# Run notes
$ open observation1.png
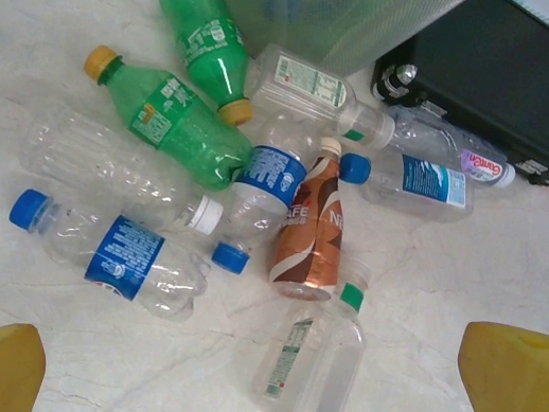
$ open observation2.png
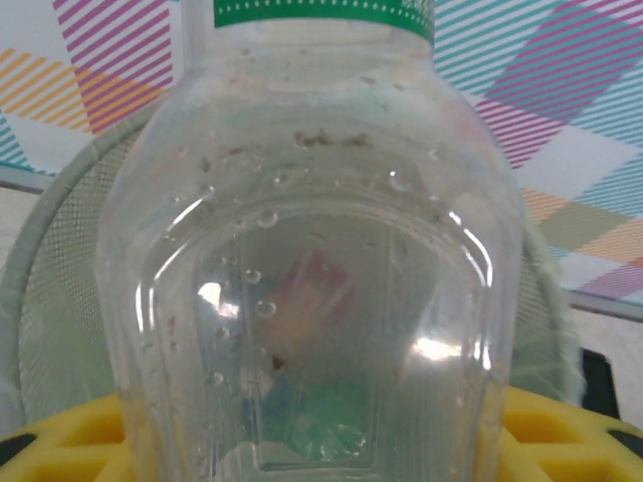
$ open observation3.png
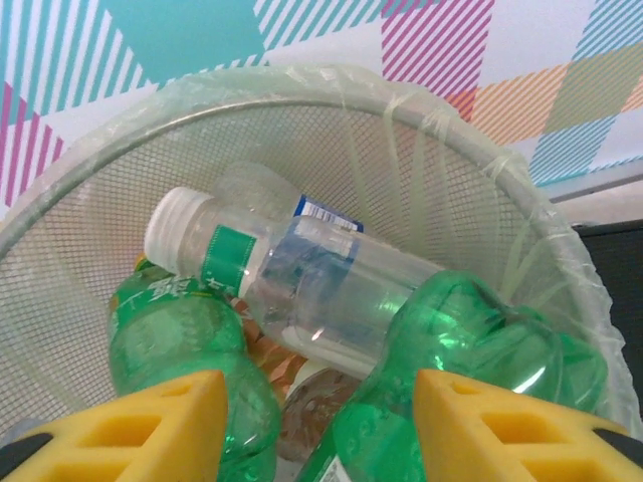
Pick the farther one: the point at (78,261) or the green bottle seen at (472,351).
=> point at (78,261)
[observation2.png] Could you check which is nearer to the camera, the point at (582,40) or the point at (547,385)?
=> point at (547,385)
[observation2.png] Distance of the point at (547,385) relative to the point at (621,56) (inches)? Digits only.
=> 10.2
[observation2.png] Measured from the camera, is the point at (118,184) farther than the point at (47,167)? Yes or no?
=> No
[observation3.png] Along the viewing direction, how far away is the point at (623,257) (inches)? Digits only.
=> 14.0
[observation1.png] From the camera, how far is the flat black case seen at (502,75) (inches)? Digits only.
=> 20.4
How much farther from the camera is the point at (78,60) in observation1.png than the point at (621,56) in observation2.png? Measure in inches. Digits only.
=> 3.0
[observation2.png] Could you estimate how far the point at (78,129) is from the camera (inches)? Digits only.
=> 16.3
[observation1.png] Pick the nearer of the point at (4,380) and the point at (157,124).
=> point at (4,380)
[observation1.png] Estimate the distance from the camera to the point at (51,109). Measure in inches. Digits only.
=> 13.9
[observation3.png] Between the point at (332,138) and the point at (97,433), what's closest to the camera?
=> point at (97,433)
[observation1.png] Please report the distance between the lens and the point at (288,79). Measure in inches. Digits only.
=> 15.4
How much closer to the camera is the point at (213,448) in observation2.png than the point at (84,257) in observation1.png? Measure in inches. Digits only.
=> 9.0
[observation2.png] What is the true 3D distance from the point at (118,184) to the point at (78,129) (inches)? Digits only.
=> 11.3
